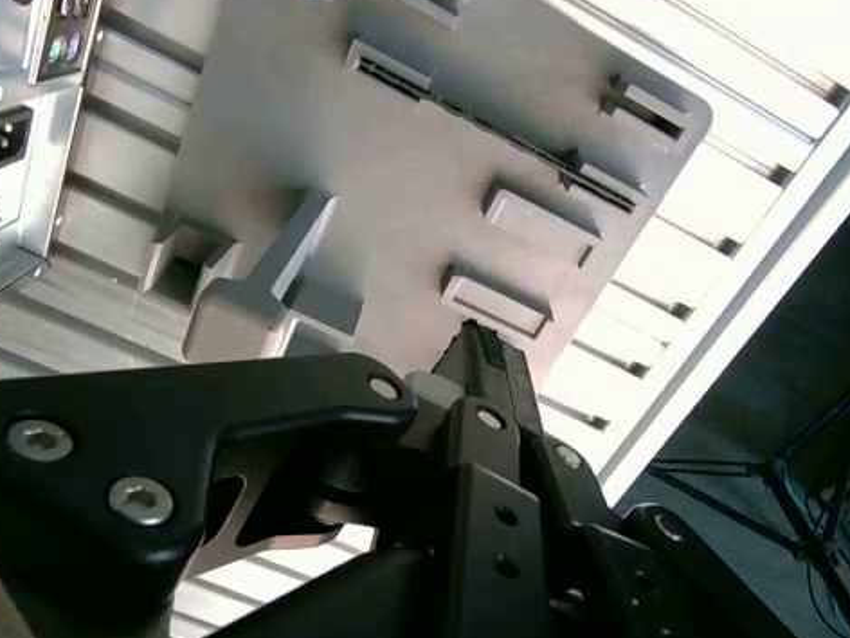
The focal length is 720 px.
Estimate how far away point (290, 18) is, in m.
0.309
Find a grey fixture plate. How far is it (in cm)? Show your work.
Pixel: (287, 121)
Endpoints: (216, 34), (610, 276)
Span in pixels = √((610 - 216)² + (276 - 34)²) = 462 px
True span ≈ 21.7 cm
Depth = focal length · true span / span in pixels = 720 · 21.7 / 462 = 33.8 cm
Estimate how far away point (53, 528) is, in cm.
7.1
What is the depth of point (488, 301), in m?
0.363
